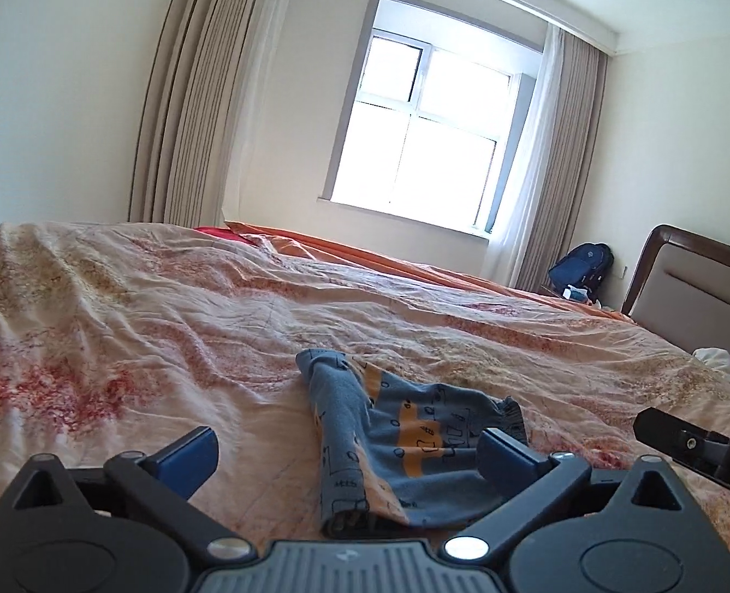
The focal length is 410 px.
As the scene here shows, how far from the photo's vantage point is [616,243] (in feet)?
7.434

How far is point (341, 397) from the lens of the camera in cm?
30.5

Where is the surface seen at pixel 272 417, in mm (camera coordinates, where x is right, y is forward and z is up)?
(-80, 336, -105)

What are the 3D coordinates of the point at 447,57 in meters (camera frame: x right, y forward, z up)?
(0.745, 3.106, 2.145)

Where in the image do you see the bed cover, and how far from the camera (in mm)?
(125,326), 376 mm

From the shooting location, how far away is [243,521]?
0.731 ft

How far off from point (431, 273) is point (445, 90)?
2517 mm

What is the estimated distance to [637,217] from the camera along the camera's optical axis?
2072 mm

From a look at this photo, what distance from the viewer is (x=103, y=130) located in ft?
5.954

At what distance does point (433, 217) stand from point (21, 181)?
10.032 ft

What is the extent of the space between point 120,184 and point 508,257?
270.0 centimetres

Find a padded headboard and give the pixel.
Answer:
(709, 293)

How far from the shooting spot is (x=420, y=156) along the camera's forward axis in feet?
10.983

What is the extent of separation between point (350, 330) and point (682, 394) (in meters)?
0.569

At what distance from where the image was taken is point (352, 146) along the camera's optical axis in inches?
124.85

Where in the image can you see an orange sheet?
(369, 258)

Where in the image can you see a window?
(425, 124)

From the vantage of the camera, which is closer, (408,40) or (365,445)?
(365,445)

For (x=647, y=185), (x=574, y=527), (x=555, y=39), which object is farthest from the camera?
(x=555, y=39)

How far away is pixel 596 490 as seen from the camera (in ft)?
0.255

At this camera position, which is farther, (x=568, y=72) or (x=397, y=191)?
(x=397, y=191)

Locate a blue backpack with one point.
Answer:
(583, 271)
